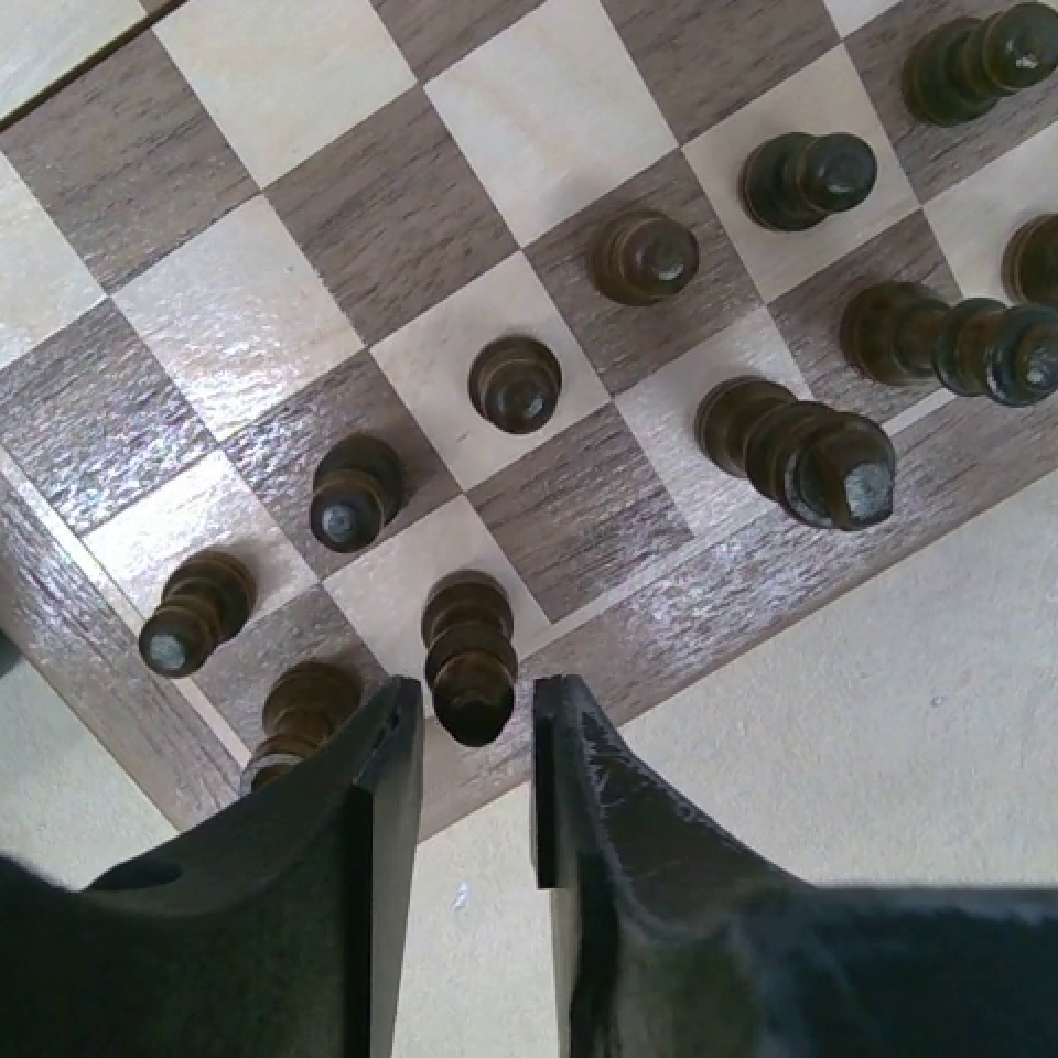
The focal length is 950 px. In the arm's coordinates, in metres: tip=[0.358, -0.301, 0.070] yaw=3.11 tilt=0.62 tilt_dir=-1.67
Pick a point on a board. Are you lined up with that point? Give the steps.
Board: pixel (199, 281)
Spot straight below the gripper: (491, 698)
Error right in the picture ~ -0.047 m
Error up in the picture ~ 0.064 m
Picture right, in the arm's axes = (cos(yaw), sin(yaw)) = (cos(3.11), sin(3.11)) = (-1.000, 0.032)
Picture up, in the arm's axes = (-sin(yaw), cos(yaw)) = (-0.032, -1.000)
Move = error right * picture right + error up * picture up = -0.047 * (-1.000, 0.032) + 0.064 * (-0.032, -1.000) = (0.045, -0.066) m
New position = tip + move = (0.358, -0.301) + (0.045, -0.066) = (0.403, -0.367) m
Length of the move = sqrt(0.045**2 + (-0.066)**2) = 0.080 m
Lined up (within 0.02 m)? 0.080 >= 0.02, so no
